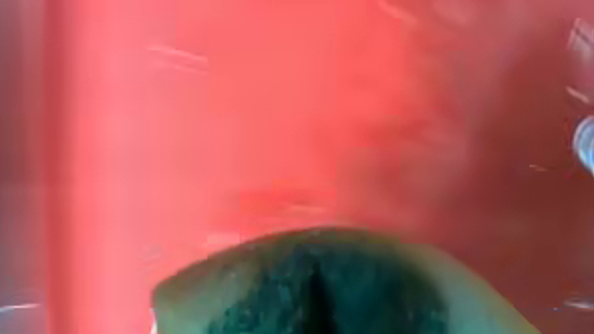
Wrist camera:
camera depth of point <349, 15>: 16.6 cm
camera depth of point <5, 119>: 16.1 cm
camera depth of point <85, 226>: 17.2 cm
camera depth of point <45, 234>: 17.1 cm
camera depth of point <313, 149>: 17.5 cm
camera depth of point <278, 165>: 17.5 cm
